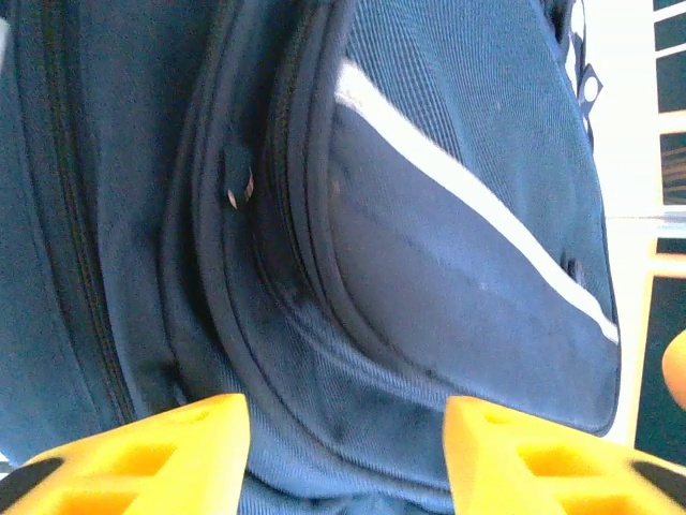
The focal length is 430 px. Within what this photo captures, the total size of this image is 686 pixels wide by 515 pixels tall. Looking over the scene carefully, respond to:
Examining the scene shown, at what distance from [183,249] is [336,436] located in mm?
66

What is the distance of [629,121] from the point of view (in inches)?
23.67

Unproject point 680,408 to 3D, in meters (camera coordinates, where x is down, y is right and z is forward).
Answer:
(0.235, 0.537, 0.666)

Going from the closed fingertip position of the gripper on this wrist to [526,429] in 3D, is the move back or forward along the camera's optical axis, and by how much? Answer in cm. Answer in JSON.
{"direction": "back", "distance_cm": 2.1}

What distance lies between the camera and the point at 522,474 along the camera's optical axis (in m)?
0.060

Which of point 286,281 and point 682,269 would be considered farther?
point 682,269

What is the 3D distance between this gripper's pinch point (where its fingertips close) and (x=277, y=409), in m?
0.025

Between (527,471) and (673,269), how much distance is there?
88.8cm

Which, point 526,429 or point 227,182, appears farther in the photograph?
point 227,182

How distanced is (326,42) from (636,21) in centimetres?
54.9

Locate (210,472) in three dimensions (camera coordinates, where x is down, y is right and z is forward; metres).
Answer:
(0.035, -0.022, 0.070)

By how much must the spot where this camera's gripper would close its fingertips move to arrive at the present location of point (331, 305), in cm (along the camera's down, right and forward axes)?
(-2.3, -0.4, 1.4)

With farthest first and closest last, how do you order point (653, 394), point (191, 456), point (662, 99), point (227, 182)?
point (653, 394)
point (662, 99)
point (227, 182)
point (191, 456)

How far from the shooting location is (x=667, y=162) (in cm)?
65.5

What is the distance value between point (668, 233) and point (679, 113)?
0.284 m

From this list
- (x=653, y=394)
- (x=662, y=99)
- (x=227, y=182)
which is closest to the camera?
(x=227, y=182)

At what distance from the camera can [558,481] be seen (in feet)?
0.194

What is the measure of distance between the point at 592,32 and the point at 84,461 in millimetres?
622

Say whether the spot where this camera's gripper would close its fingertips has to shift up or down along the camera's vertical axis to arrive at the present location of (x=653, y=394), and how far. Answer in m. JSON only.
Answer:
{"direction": "down", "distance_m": 0.187}

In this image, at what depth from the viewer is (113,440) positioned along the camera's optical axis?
0.229 feet

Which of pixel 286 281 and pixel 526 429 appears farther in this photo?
pixel 286 281

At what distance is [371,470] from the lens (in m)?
0.127

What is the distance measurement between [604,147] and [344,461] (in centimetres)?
71.9

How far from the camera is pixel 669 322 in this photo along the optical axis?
720 millimetres

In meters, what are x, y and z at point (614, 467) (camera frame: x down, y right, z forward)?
(0.031, 0.040, 0.062)

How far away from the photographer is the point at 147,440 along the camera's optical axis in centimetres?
7.1

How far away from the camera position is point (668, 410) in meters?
0.672
